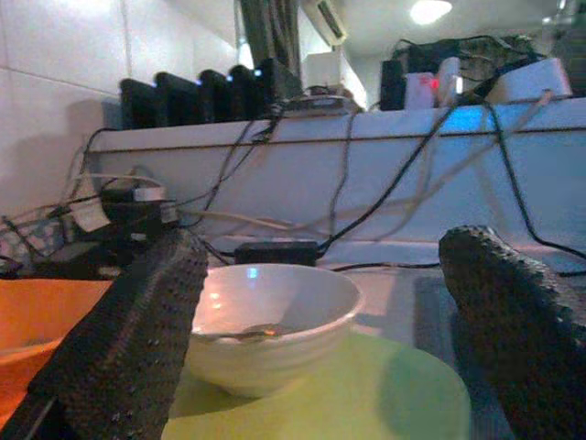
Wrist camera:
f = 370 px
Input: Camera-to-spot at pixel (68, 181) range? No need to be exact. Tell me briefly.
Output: 71 centimeters from the camera.
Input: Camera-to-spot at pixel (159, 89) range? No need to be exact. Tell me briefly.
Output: 71 centimeters from the camera.
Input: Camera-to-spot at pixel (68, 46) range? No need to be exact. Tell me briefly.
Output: 72 centimeters from the camera.
